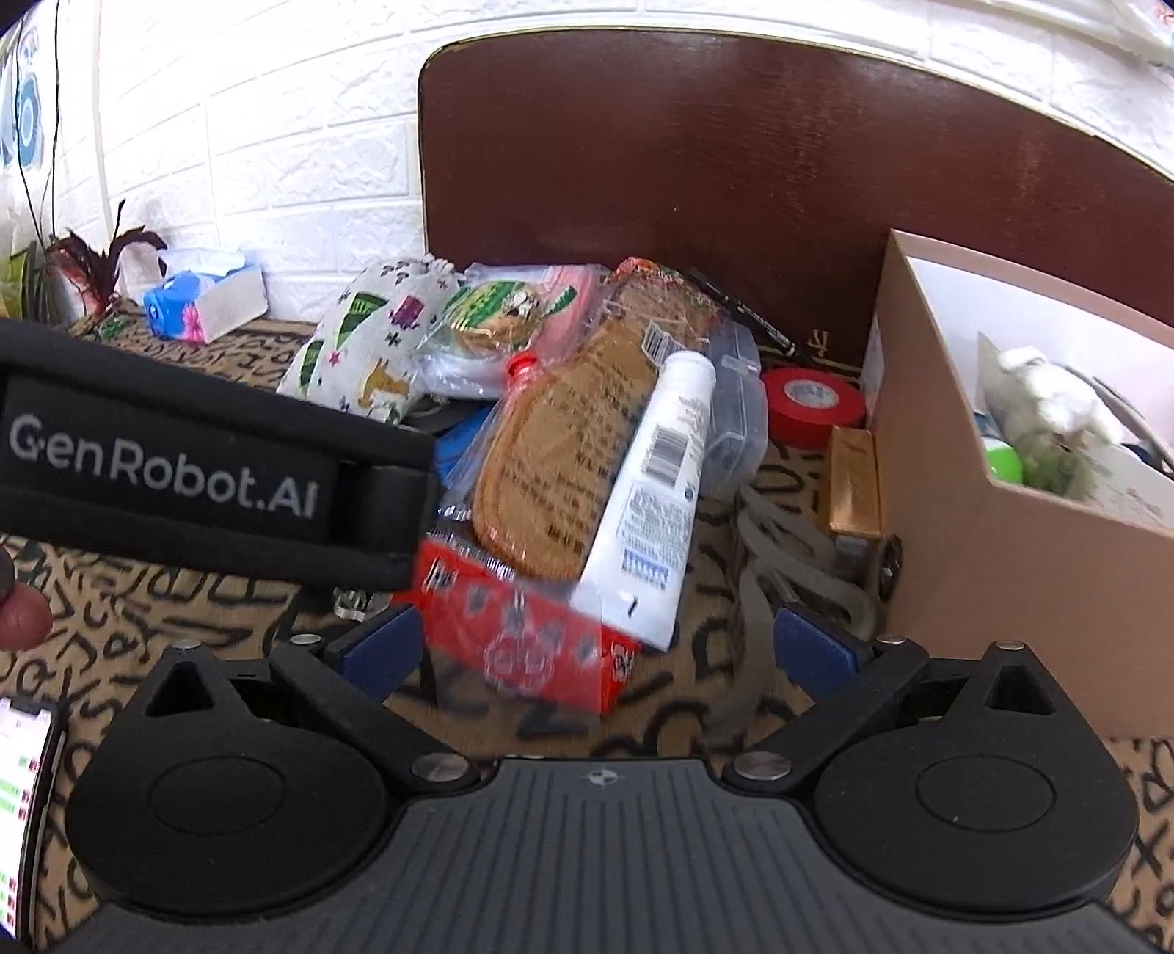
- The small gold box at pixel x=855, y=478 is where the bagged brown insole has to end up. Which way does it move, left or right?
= right
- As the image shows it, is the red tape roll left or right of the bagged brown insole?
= right
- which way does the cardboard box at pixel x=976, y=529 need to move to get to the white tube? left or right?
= left
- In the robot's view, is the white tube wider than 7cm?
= No.
